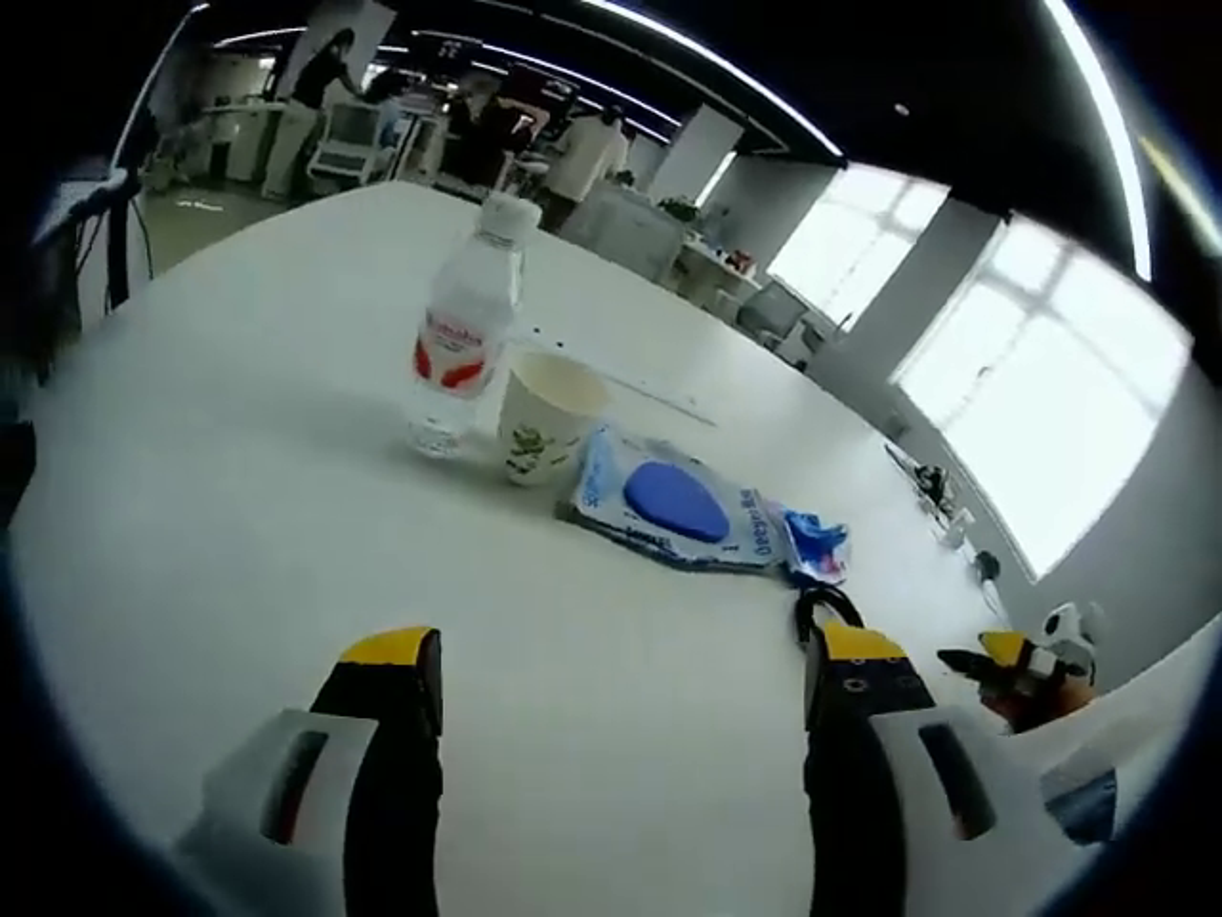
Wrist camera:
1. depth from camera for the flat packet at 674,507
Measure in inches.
About 13.6 in.
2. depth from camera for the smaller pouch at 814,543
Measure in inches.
About 15.9 in.
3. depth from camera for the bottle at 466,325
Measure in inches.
About 7.8 in.
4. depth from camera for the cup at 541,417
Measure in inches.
About 9.6 in.
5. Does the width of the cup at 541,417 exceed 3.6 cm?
Yes.
